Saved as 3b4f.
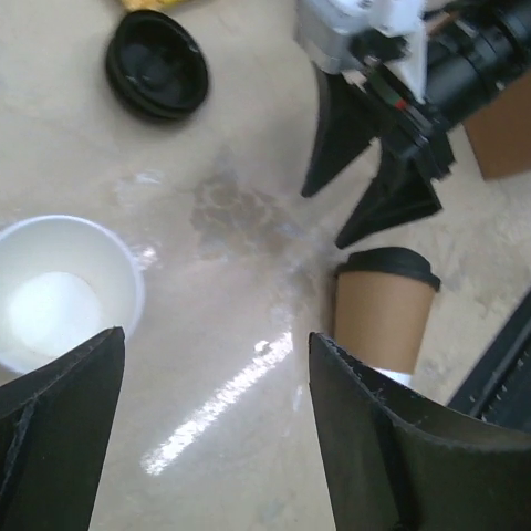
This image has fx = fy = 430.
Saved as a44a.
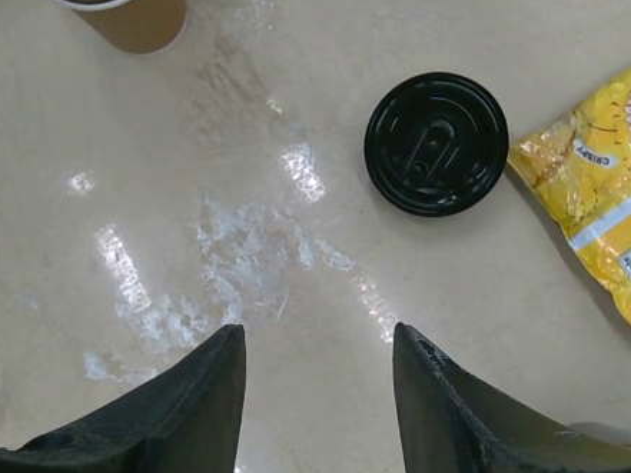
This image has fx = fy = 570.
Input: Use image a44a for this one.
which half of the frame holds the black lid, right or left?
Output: right
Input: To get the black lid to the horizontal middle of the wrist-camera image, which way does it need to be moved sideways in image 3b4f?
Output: right
